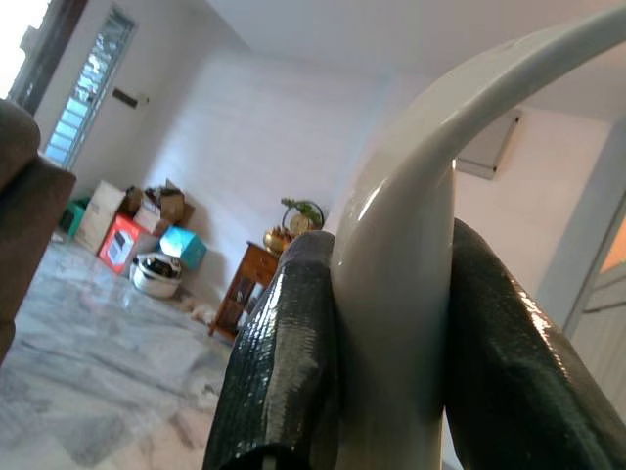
[request] Camera-to-surface at (x=433, y=208) range? Use centimetres. Roughly is fine. Tell me briefly.
[reply] 6 centimeters from the camera.
[request] What is the distance between the camera and the surface at (x=395, y=302)? Use centimetres. Roughly is fine. Tell me briefly.
[reply] Somewhere near 6 centimeters.
[request] I want to know how far the surface at (x=317, y=283) is from the camera. Use centimetres. Roughly is fine. Tell me briefly.
[reply] 7 centimeters from the camera.
[request] What distance separates the surface at (x=317, y=283) from the surface at (x=431, y=318)? Use centimetres. Roughly is fine. Tell me briefly.
[reply] Best guess: 2 centimeters.
[request] How far are the surface at (x=356, y=258) and the surface at (x=395, y=302) from each other? Use centimetres. Roughly is fine. Tell me briefly.
[reply] Somewhere around 1 centimeter.
[request] What's the distance between the surface at (x=433, y=208) and the surface at (x=392, y=367)? Use centimetres. Roughly is fine. Answer in a sentence.
[reply] They're about 3 centimeters apart.
[request] Less than 3 centimeters from the camera: is that where the surface at (x=307, y=279) is?
[reply] no
